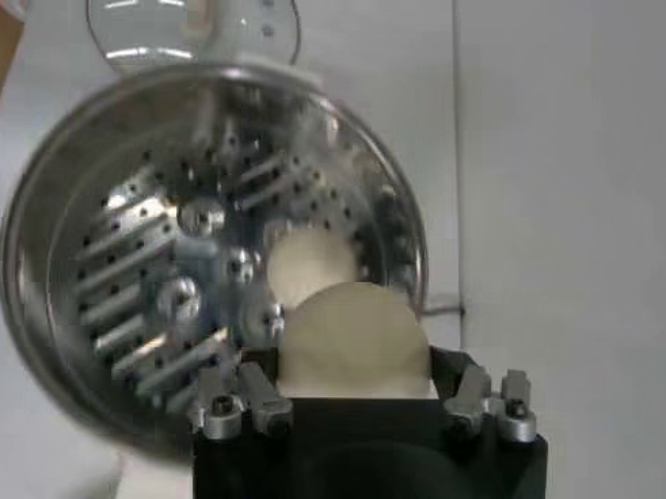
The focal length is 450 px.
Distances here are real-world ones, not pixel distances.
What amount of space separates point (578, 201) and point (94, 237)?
0.443 meters

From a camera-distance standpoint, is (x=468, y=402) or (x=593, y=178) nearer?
(x=468, y=402)

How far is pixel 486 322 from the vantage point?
0.546 meters

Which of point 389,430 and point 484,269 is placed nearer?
point 389,430

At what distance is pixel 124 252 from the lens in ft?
1.180

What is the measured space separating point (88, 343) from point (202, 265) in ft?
0.337

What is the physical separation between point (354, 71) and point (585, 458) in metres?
0.558

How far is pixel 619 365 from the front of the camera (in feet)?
1.199

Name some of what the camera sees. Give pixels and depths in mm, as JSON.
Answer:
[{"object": "perforated tray", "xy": [167, 293], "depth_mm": 359}]

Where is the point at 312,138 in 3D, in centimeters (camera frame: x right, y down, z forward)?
(-1.8, -9.9, 39.9)

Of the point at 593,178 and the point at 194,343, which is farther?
the point at 593,178

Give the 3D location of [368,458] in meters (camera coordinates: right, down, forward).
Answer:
(0.011, 0.063, 0.132)

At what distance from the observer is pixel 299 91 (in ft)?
1.203

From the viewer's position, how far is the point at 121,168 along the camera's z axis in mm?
377

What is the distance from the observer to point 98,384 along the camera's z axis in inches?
12.80

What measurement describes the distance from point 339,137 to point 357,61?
0.342 meters

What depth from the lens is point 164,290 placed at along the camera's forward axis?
35.9cm

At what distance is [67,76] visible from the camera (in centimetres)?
54.3
